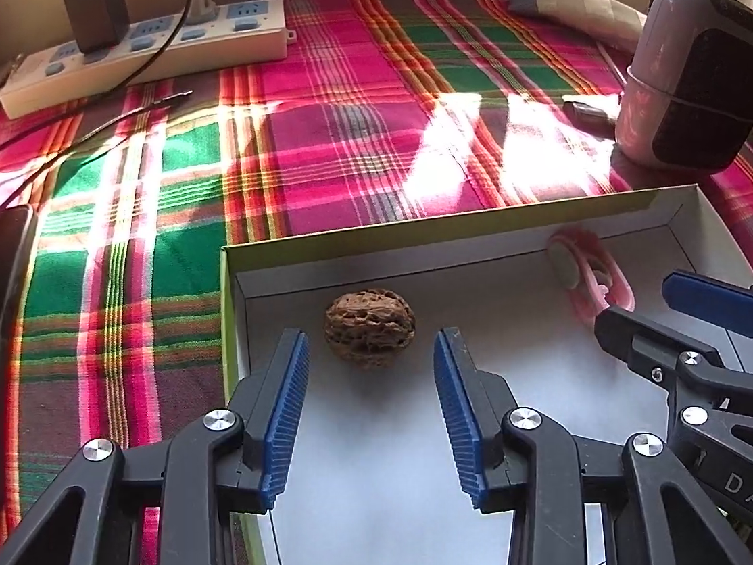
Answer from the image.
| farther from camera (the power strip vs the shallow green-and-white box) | The power strip. |
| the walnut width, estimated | 3.1 cm. |
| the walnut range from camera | 13.2 cm. |
